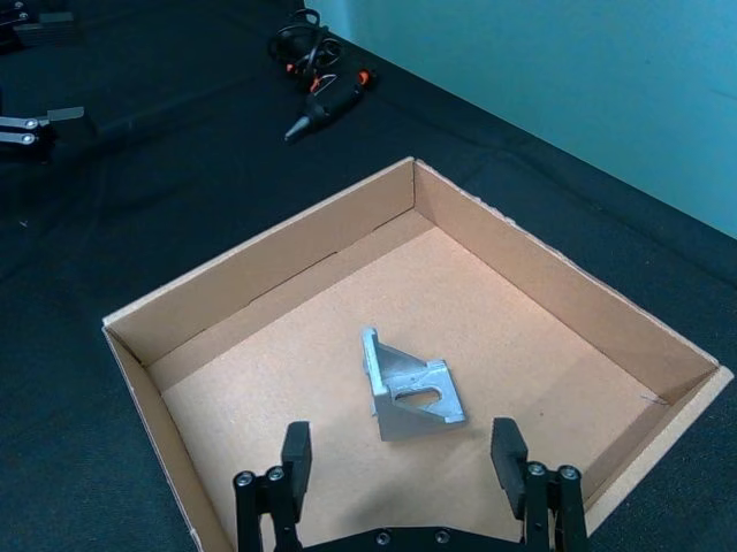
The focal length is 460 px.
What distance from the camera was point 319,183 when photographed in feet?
1.123

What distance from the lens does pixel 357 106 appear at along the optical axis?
16.08 inches

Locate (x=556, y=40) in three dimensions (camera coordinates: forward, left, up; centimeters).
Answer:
(59.4, -25.0, 31.3)

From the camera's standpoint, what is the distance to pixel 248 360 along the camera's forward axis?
0.805ft

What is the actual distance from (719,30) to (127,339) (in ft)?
1.937

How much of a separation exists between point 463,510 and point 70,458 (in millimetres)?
187

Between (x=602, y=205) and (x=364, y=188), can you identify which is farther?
(x=602, y=205)

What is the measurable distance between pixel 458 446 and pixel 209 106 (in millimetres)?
377

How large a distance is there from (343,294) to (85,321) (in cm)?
15.7

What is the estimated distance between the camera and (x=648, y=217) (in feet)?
0.961

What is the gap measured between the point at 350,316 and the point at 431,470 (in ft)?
0.309

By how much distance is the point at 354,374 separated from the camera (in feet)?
0.774

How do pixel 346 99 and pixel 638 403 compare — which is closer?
pixel 638 403

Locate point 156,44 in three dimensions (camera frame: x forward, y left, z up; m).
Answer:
(0.526, 0.248, 0.273)

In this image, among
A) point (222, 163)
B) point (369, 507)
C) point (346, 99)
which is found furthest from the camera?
point (346, 99)

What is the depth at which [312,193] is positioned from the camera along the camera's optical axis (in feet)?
1.098

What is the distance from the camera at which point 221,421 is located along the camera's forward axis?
22.4 centimetres

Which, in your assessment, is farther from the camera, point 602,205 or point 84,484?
point 602,205

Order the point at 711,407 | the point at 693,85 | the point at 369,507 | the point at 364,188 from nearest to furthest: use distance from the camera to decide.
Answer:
the point at 369,507, the point at 711,407, the point at 364,188, the point at 693,85

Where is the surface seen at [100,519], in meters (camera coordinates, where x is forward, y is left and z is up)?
(0.199, 0.118, -0.107)

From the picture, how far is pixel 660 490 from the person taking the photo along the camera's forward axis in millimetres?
193

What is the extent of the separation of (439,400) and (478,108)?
10.80 inches

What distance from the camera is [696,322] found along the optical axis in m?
0.243
